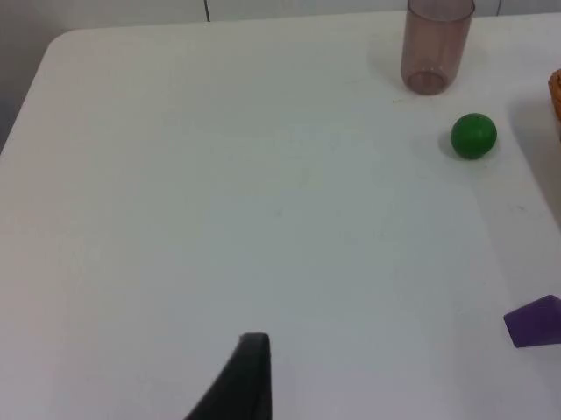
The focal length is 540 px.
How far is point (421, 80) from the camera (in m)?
0.608
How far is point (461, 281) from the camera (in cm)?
45.7
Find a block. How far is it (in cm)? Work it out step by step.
Location: (535, 321)
Endpoints: (531, 303), (536, 345)
Span in the image = √((536 − 531)² + (345 − 303)²) = 42 px
Real span ≈ 3.2 cm
Distance from the camera = focal length × real span ÷ span in the image = 540 × 3.2 ÷ 42 = 41.1 cm
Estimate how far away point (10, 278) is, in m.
0.475
